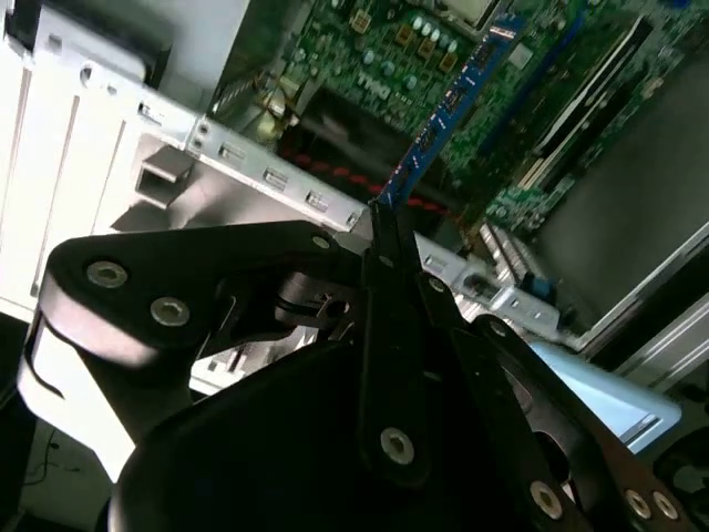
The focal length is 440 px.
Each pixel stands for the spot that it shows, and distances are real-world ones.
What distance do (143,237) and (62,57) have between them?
14.6 cm

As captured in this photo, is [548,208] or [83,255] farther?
[548,208]

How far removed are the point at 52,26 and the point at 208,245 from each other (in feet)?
0.497

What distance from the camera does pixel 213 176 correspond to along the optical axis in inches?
14.83

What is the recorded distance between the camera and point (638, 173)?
0.303 metres

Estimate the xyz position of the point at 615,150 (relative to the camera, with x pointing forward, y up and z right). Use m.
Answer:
(0.332, 0.086, 0.200)

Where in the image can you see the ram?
(454, 93)

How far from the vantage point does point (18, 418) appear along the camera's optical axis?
1.581 meters

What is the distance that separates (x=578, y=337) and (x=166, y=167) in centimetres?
31.0

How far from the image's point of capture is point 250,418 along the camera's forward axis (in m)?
0.067

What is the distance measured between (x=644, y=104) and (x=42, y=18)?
1.218 feet

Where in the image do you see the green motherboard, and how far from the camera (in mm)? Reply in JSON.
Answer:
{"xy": [388, 45], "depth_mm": 312}

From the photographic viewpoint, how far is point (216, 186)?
1.251 feet

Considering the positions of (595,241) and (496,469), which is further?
(595,241)

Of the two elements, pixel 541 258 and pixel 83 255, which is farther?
pixel 541 258

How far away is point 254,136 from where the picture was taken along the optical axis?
25.0cm

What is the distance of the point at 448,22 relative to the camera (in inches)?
11.69

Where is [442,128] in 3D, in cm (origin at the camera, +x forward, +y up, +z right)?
(15.9, 4.9, 3.2)

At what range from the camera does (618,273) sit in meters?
0.279
